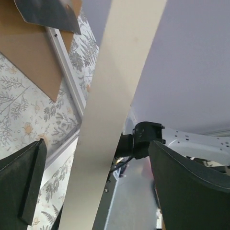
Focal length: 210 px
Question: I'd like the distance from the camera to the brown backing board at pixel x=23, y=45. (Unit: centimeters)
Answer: 36.5 centimeters

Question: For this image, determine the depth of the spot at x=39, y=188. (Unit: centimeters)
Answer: 12.9 centimeters

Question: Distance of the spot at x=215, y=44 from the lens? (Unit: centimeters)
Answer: 70.7 centimeters

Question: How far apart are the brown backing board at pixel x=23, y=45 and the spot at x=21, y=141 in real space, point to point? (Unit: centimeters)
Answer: 17.5 centimeters

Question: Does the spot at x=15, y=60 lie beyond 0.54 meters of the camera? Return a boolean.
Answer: false

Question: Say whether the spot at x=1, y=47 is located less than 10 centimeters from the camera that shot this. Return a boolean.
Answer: false

